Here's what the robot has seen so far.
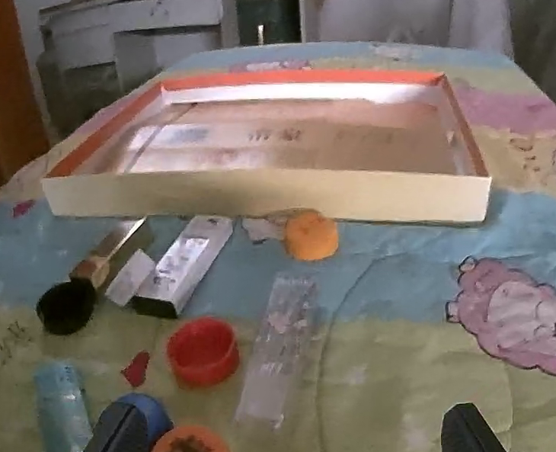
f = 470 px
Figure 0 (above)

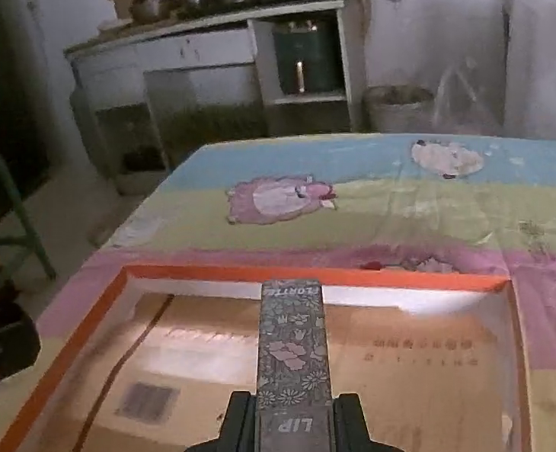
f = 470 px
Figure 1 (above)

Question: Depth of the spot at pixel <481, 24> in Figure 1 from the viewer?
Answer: approx. 1.732 m

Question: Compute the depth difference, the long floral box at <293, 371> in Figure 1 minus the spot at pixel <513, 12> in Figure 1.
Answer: approx. -1.044 m

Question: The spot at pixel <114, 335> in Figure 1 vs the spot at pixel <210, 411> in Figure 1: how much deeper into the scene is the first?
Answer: approx. 0.078 m

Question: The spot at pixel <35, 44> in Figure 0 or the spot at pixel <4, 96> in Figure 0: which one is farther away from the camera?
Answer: the spot at pixel <35, 44> in Figure 0

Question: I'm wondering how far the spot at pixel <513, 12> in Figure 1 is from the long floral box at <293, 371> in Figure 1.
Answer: approx. 1.421 m

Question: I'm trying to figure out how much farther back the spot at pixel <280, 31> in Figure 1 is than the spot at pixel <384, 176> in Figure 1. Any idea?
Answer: approx. 1.167 m

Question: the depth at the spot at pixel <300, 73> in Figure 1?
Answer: approx. 1.729 m

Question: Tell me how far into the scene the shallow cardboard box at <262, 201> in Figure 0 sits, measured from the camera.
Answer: approx. 0.287 m

